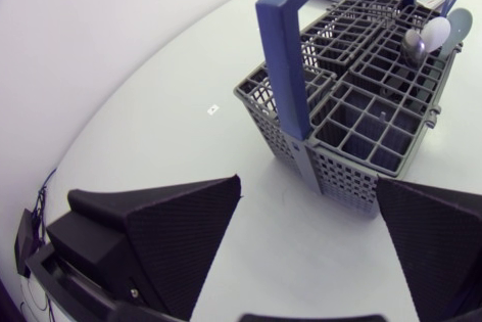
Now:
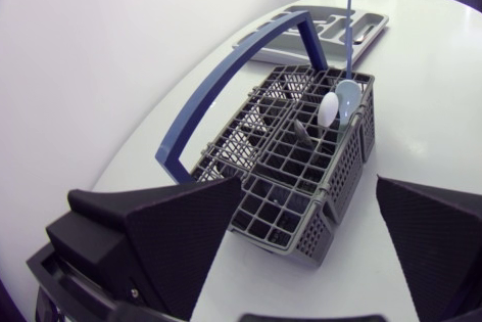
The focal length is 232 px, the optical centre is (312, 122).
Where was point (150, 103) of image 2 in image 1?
[186, 22]
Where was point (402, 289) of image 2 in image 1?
hidden
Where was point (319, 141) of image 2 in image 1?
[422, 63]
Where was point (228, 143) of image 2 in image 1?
[308, 47]
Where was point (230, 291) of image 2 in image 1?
[257, 235]
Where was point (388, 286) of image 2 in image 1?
hidden
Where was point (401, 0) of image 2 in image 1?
out of view
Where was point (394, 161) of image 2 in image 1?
[459, 120]
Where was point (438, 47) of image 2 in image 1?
out of view
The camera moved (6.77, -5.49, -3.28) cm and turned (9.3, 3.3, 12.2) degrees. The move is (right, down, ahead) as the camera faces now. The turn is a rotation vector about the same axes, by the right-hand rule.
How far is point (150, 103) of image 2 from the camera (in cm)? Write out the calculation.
In image 1: (186, 22)
Lens distortion: too large to triangulate
Depth by eye ≈ 61.1 cm
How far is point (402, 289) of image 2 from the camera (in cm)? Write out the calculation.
In image 1: hidden, so can't triangulate
Depth by eye ≈ 19.8 cm
